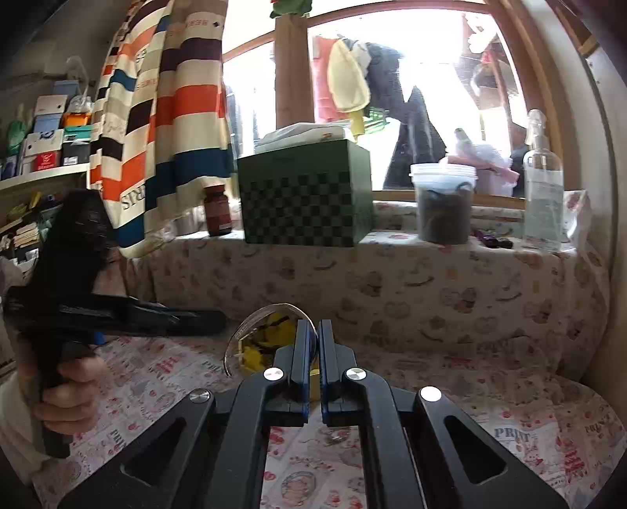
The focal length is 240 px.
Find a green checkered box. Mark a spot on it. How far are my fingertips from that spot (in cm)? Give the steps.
Where the fingertips would meet: at (315, 330), depth: about 12.9 cm
Green checkered box: at (306, 200), depth: about 29.8 cm
Ahead = object depth - fingertip depth = 29.8 - 12.9 = 16.9 cm
Right of the fingertips: about -1.0 cm
Down from the fingertips: about -11.8 cm
Total distance = sqrt(ahead^2 + right^2 + down^2) = sqrt(16.9^2 + (-1.0)^2 + (-11.8)^2) = 20.6 cm
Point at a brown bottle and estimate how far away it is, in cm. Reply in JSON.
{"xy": [218, 210], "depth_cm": 44.5}
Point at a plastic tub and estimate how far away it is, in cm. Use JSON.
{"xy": [443, 204], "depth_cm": 26.9}
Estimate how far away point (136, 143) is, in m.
0.410
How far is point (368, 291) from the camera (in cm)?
32.5
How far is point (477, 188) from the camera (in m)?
0.381
